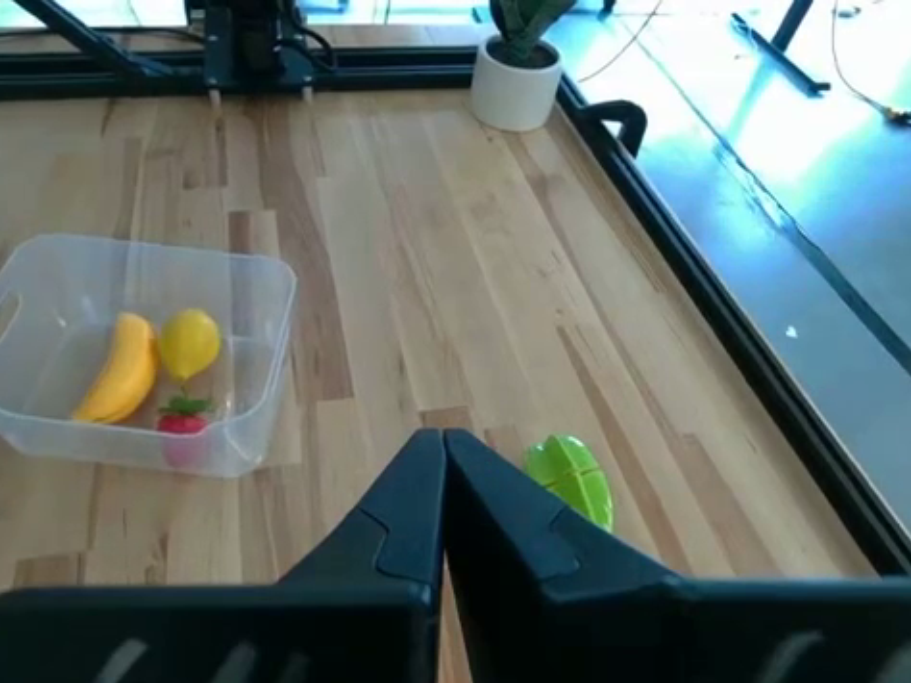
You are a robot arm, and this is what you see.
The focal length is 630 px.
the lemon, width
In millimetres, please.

around 46 mm

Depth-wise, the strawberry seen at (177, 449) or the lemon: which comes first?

the strawberry

